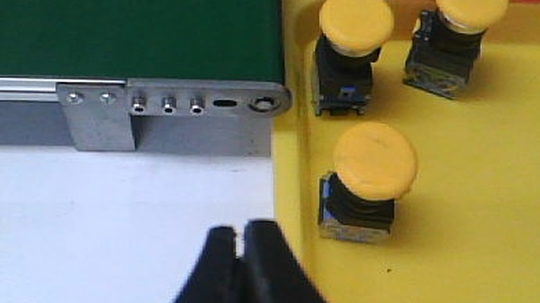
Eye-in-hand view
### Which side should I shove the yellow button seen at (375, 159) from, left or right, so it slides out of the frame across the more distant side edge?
right

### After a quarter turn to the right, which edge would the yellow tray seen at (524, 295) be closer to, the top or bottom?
bottom

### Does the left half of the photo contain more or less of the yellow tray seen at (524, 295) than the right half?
less

